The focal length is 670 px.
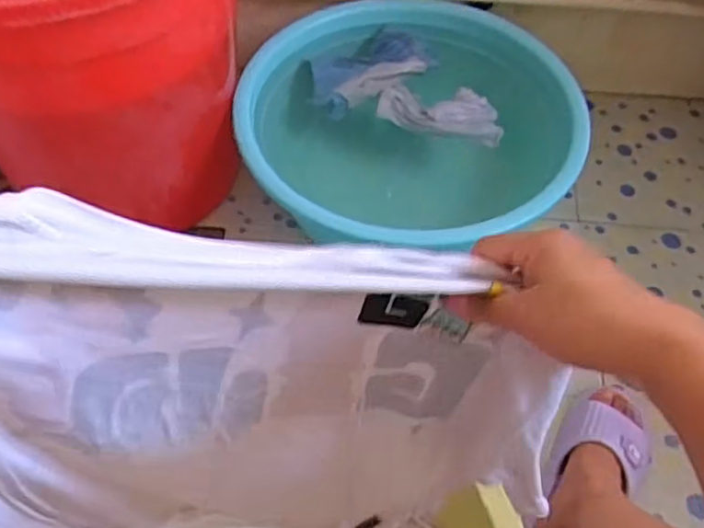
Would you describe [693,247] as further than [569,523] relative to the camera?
Yes

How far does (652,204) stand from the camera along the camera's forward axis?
3.453 feet

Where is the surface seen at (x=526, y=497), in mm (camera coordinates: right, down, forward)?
(113, 151, 439)

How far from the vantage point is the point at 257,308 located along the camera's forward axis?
14.53 inches

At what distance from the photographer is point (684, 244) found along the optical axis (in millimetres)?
1007

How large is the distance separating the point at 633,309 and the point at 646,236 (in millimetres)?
795

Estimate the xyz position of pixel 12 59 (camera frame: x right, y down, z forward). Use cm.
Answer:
(-35.0, -21.1, 67.9)

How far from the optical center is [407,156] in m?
1.18

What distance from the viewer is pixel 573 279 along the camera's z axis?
32.1cm

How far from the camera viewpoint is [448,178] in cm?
113.2

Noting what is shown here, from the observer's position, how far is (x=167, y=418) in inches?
16.08

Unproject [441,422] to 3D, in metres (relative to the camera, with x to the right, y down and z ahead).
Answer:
(0.062, 0.111, 0.470)

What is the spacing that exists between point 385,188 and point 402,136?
197 mm

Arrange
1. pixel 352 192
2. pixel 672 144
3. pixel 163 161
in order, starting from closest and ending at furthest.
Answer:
1. pixel 163 161
2. pixel 672 144
3. pixel 352 192

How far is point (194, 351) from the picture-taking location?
1.242 ft

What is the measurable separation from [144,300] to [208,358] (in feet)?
0.19

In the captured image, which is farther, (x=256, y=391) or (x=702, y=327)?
(x=256, y=391)

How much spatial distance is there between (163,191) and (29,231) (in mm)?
608

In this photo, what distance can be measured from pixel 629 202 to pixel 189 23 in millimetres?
715

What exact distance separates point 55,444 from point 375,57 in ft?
2.52

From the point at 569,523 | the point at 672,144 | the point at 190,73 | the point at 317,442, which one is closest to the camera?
the point at 317,442

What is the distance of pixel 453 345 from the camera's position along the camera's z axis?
1.322 ft

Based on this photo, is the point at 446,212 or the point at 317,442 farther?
the point at 446,212
